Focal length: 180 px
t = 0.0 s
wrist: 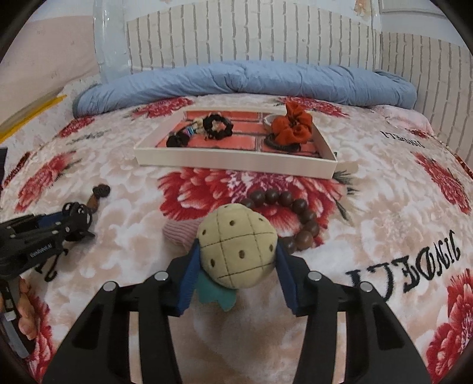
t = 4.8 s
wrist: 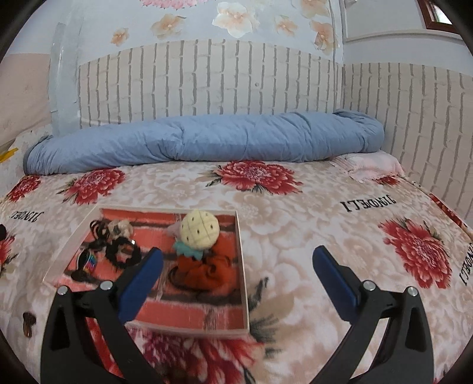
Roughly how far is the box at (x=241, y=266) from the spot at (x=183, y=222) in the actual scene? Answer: 10.7 cm
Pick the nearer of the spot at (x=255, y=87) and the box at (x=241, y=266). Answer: the box at (x=241, y=266)
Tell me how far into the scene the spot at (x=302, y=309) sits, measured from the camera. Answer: 20.6 cm
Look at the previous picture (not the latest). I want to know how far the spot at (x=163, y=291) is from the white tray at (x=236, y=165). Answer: 21.8 cm
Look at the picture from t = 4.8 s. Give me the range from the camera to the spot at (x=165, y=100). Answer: 91.2 cm
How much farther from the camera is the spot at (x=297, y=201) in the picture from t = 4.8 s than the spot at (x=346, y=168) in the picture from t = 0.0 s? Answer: 16.9 cm
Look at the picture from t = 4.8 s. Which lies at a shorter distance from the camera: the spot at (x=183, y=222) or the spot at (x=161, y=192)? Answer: the spot at (x=183, y=222)
